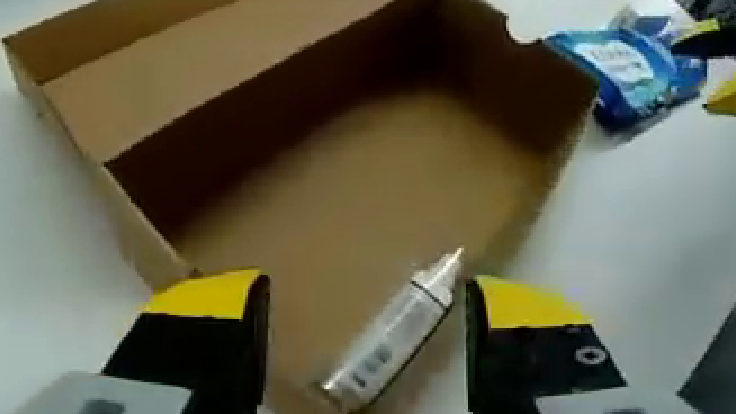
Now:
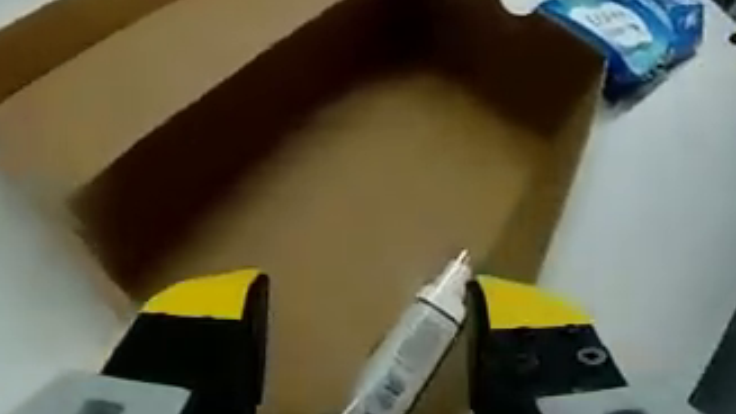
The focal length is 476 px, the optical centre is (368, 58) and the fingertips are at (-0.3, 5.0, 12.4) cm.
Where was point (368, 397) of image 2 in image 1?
[358, 364]
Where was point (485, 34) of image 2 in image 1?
[487, 57]
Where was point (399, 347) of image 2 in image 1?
[391, 323]
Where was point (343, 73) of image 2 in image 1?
[357, 86]
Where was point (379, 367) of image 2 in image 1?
[371, 340]
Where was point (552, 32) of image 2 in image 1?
[552, 59]
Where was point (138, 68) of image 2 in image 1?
[179, 61]
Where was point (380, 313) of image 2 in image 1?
[375, 296]
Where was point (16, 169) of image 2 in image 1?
[73, 132]
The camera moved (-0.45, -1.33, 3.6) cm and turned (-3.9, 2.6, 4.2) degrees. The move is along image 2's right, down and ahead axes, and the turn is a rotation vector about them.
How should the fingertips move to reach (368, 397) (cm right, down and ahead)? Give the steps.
In image 1: (358, 364)
Lens distortion: too large to triangulate
Depth: about 16.3 cm
Right of the camera: about 0.0 cm
Down from the camera: about 14.3 cm
Offset = (right, down, depth) - fingertips = (0.0, 14.3, 16.3) - (-0.3, 5.0, 12.4) = (0.3, 9.3, 3.9) cm
Between the fingers? no
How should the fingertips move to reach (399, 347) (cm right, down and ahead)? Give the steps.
In image 1: (391, 323)
Lens distortion: too large to triangulate
Depth: about 18.3 cm
Right of the camera: about 1.4 cm
Down from the camera: about 12.9 cm
Offset = (right, down, depth) - fingertips = (1.4, 12.9, 18.3) - (-0.3, 5.0, 12.4) = (1.7, 7.9, 5.9) cm
Between the fingers? no
